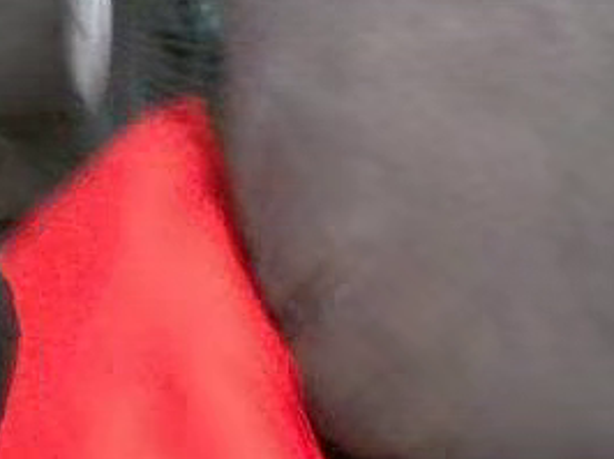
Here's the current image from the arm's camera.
**Question:** What's the camera depth reading for the surface at (513, 377)?
**Answer:** 30.4 cm, roughly.

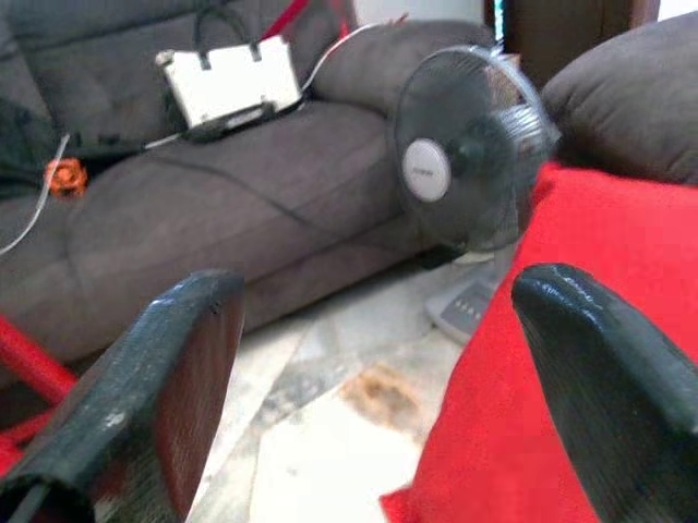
**Question:** What's the camera depth reading for the surface at (657, 37)?
**Answer:** 46.9 cm, roughly.

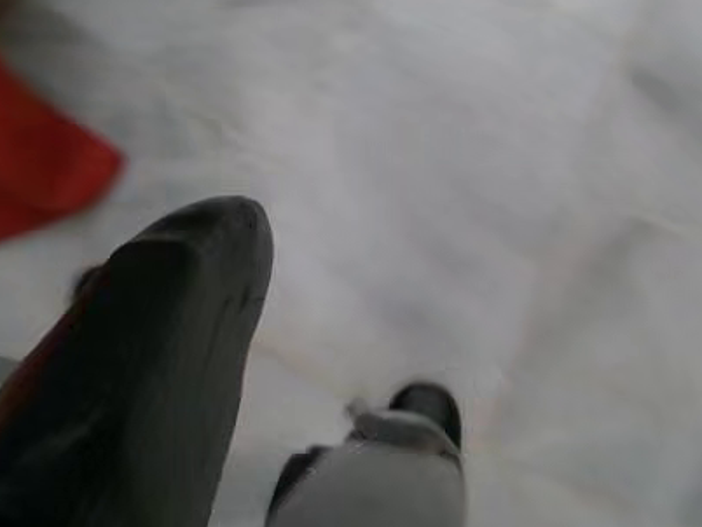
**Question:** What's the camera depth reading for the surface at (536, 166)?
**Answer:** 62.0 cm, roughly.

